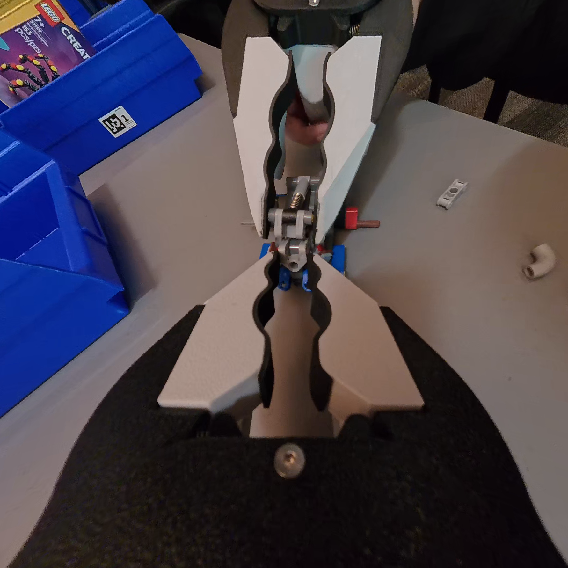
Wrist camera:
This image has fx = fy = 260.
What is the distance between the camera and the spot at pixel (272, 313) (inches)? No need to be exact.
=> roughly 4 in
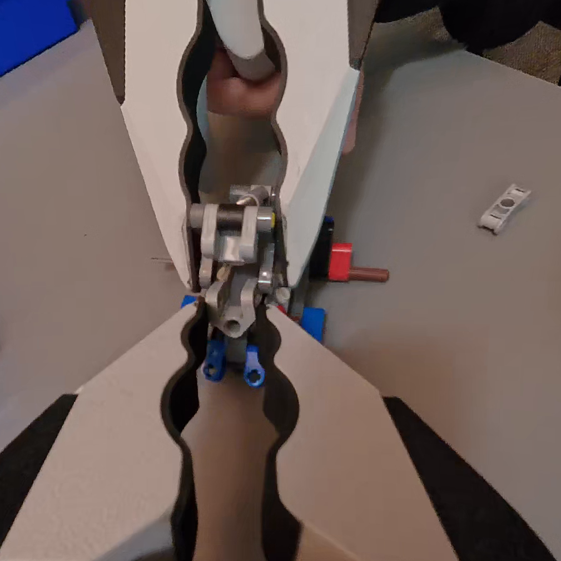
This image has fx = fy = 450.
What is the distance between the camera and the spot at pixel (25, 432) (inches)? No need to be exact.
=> roughly 3 in
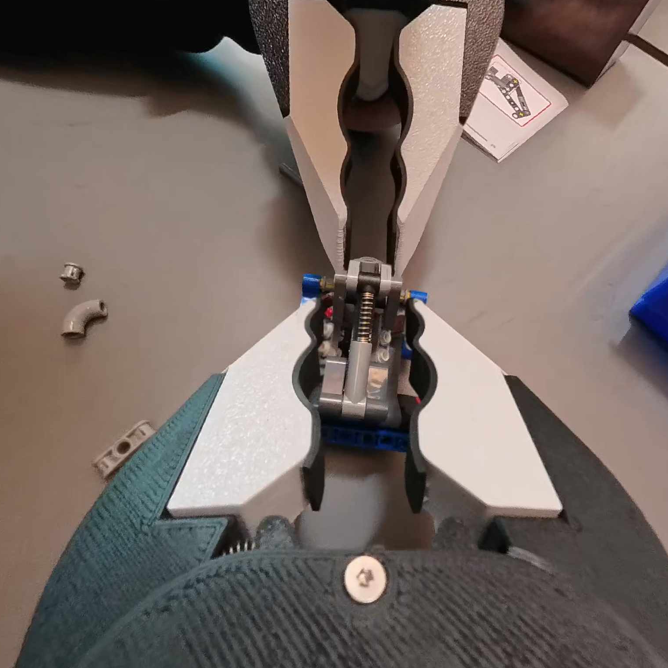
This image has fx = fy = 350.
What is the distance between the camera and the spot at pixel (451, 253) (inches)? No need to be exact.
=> roughly 8 in
